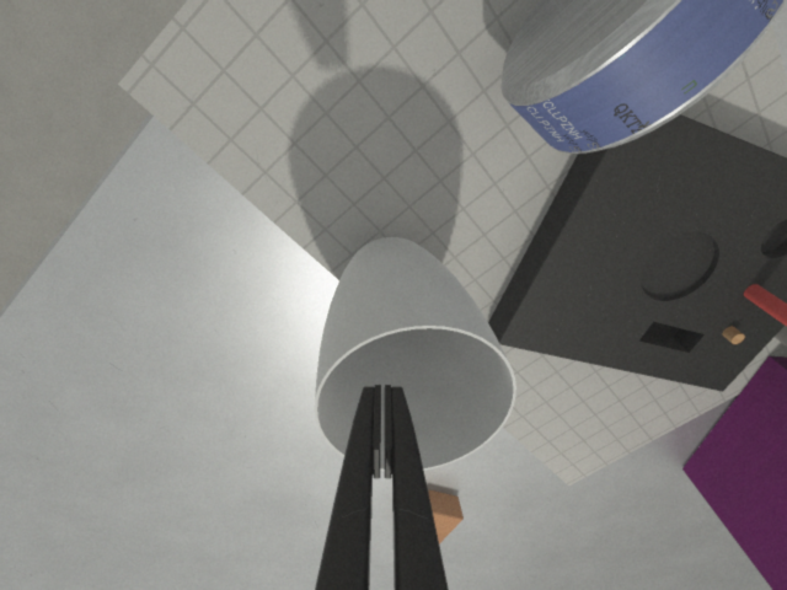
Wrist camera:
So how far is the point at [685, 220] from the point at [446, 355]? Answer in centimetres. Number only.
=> 13.7
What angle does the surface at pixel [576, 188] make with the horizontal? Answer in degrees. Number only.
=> 89
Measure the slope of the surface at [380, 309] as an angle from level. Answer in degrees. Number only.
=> 88
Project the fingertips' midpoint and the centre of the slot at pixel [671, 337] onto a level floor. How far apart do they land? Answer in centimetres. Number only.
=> 19.2
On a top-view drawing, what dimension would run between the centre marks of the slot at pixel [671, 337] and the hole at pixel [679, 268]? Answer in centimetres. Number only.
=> 5.0
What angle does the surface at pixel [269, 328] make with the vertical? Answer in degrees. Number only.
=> 90
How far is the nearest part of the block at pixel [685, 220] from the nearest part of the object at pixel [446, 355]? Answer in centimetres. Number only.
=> 3.7
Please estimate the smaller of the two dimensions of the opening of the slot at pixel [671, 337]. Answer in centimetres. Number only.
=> 1.5
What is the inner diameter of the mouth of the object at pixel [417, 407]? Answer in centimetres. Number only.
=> 7.3
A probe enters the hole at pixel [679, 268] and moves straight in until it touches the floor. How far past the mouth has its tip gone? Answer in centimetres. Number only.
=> 0.4
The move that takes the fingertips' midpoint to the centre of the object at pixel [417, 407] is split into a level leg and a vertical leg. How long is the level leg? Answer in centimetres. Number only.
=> 3.1
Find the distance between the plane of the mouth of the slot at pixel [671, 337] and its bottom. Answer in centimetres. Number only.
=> 1.6
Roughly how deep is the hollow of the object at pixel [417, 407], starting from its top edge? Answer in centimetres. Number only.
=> 9.5
